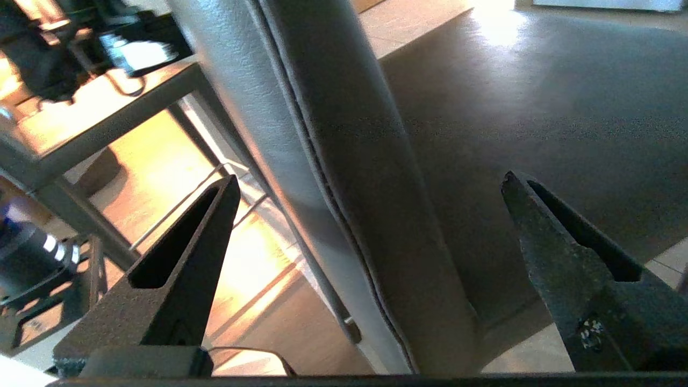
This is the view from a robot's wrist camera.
Measured from the camera, point (267, 331) is eight hundred fifty-eight millimetres away.
Point (191, 165) is at a depth of one thousand six hundred fifty-nine millimetres.
Between point (90, 23) and point (180, 188), the one lying at greater depth is point (180, 188).
